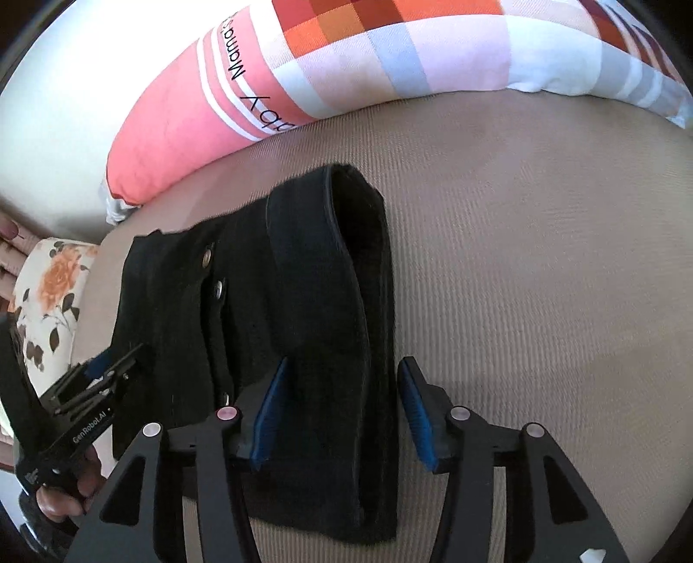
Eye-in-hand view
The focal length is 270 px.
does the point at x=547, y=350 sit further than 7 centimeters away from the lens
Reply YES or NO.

YES

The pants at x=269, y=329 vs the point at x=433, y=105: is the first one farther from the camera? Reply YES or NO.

NO

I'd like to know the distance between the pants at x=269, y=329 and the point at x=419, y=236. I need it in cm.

Roughly 9.5 centimeters.

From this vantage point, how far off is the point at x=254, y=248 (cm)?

12.6 centimeters from the camera.

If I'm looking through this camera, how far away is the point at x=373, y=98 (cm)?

About 18.8 centimeters from the camera.

